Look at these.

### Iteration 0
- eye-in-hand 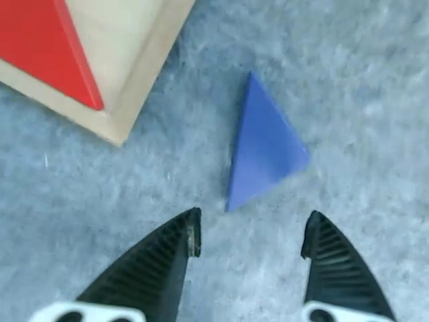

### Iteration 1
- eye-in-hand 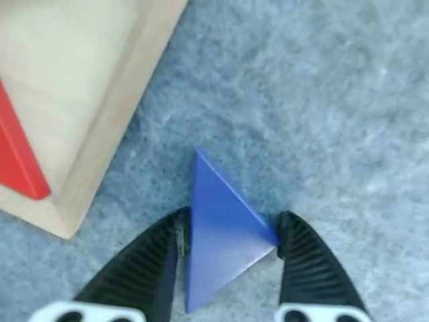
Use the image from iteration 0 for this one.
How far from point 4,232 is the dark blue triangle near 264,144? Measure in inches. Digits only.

5.6

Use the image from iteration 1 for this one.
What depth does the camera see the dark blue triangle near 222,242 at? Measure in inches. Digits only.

4.6

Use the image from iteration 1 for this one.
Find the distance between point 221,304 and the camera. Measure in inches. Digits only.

5.5

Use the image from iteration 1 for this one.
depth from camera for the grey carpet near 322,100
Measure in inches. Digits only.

4.6

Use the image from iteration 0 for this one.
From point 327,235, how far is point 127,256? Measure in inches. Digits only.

2.6

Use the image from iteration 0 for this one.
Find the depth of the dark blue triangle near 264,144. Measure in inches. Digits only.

5.5

